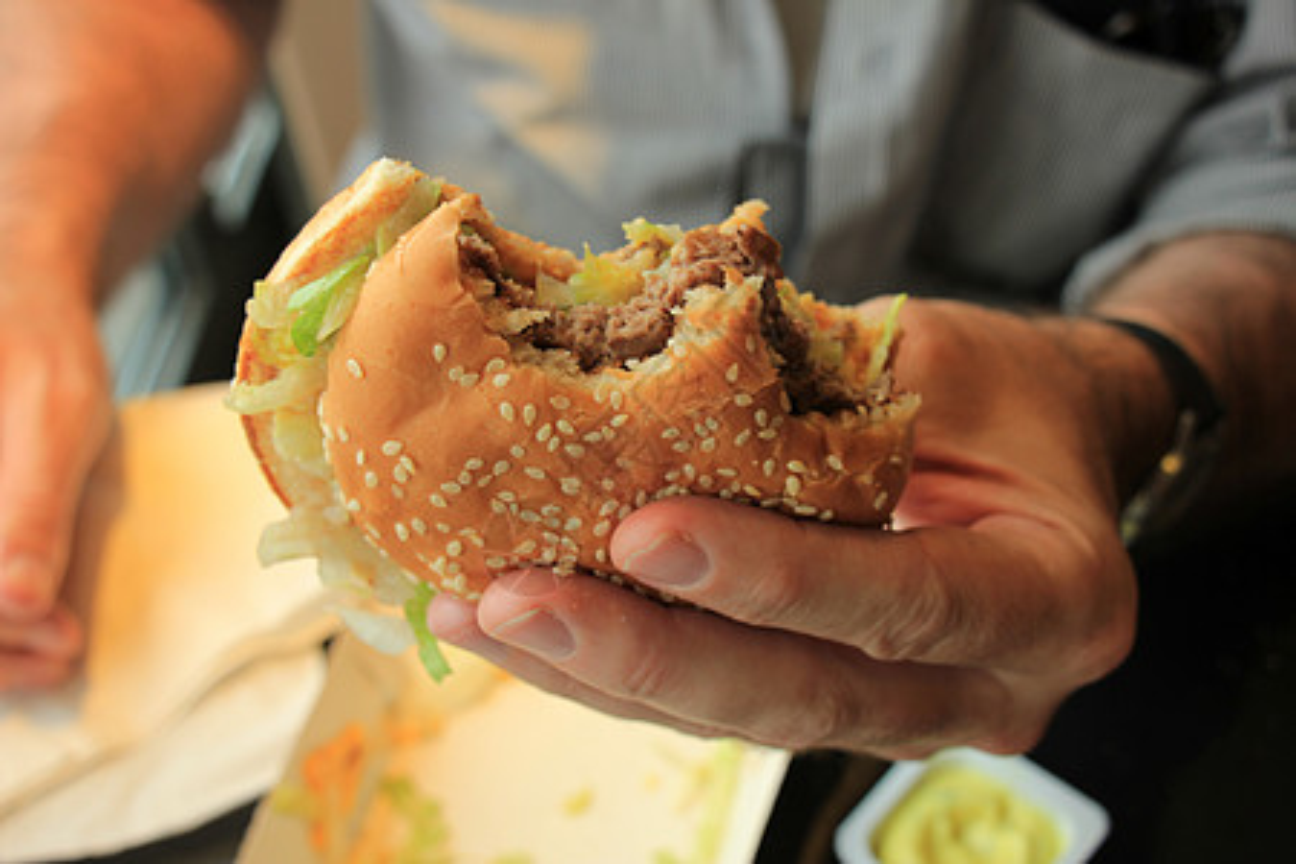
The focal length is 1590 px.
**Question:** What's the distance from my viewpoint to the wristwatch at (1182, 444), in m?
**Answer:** ~0.342 meters

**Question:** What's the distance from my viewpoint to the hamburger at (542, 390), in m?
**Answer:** ~0.240 meters

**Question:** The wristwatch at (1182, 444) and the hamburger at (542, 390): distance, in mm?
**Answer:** ~167 millimeters

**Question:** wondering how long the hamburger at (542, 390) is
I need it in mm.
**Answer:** ~106 millimeters

